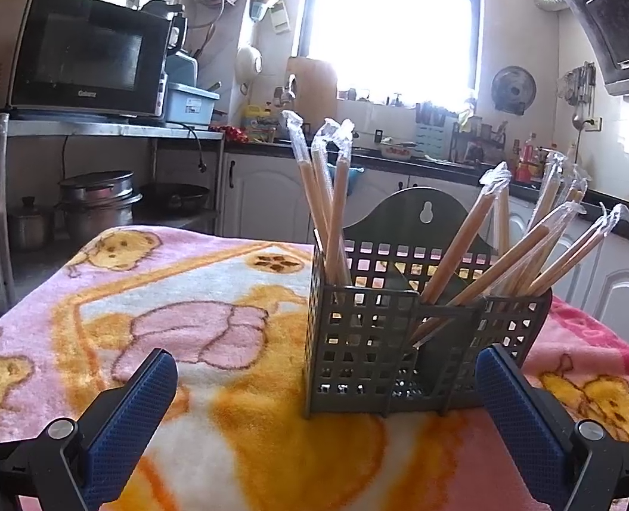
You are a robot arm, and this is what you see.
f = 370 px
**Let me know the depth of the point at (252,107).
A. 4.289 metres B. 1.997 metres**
B. 1.997 metres

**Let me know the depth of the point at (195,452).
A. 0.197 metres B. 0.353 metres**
A. 0.197 metres

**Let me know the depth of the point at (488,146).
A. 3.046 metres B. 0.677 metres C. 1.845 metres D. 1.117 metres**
C. 1.845 metres

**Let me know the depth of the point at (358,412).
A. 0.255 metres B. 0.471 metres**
A. 0.255 metres

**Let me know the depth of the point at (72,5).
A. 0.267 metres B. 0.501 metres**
B. 0.501 metres

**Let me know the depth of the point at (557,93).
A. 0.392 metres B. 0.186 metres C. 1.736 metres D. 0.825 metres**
C. 1.736 metres

